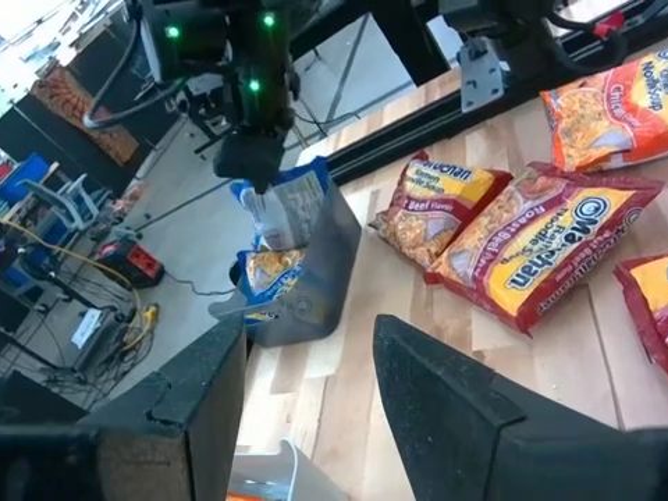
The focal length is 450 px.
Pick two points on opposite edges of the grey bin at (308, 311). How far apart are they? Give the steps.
Actual size ~ 18.8 cm
Opposite edges: (251, 338), (360, 228)
Size in the image = sqrt((360 - 251)**2 + (338 - 228)**2) = 155 px
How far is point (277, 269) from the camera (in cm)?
53.5
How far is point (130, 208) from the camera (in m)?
5.321
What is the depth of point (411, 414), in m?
0.084
